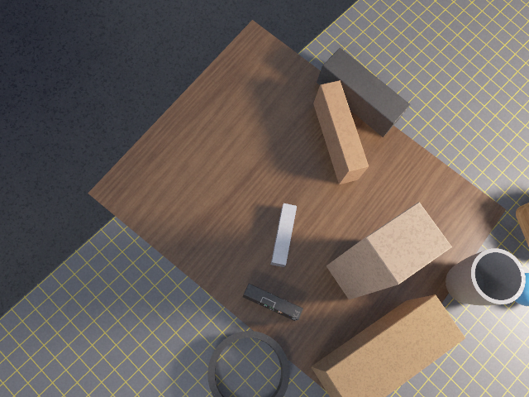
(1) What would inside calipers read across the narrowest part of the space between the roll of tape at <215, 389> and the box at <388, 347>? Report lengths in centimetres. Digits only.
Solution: 2.8
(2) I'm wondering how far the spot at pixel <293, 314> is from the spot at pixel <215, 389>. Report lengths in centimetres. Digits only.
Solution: 11.8
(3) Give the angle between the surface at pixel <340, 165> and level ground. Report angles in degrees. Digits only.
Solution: 90
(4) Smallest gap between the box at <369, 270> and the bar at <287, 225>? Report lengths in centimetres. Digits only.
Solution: 5.0
